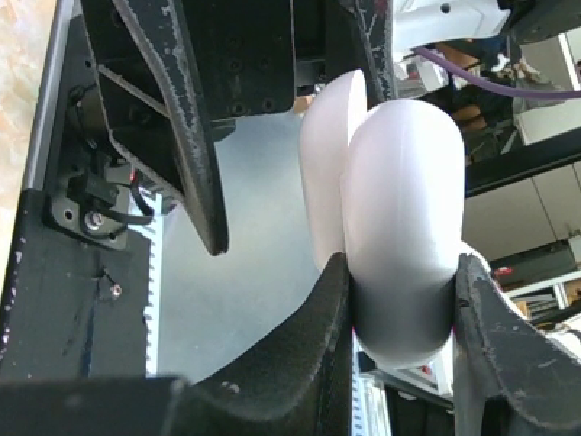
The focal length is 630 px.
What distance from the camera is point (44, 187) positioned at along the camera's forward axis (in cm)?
46.8

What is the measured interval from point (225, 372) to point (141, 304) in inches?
17.30

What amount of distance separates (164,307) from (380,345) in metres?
0.43

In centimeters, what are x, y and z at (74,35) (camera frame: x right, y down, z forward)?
(-17.3, -15.0, 54.5)

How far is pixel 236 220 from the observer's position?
26.74 inches

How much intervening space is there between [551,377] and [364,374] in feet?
2.56

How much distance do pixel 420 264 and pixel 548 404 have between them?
0.05 m

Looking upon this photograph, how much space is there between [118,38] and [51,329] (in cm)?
29.3

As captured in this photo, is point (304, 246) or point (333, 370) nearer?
point (333, 370)

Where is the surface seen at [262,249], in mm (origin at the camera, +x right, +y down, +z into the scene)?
(-27, 35, 710)

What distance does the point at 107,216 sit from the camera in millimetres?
491

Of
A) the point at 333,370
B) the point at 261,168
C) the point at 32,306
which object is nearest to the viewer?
the point at 333,370

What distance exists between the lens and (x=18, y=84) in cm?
48.2

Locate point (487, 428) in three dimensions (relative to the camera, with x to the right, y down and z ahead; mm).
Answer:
(24, 26, 75)

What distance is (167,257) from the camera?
561 mm

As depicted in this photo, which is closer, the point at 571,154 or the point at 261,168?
the point at 261,168

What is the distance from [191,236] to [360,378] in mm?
340

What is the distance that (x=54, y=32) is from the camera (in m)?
0.53

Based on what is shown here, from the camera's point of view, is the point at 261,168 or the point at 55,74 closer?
the point at 55,74

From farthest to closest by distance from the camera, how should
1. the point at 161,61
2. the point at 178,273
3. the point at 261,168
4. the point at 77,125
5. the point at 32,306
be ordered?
the point at 261,168
the point at 178,273
the point at 77,125
the point at 32,306
the point at 161,61

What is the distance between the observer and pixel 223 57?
206 millimetres

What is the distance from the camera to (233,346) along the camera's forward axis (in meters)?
0.60

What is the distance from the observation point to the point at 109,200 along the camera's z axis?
1.636 ft
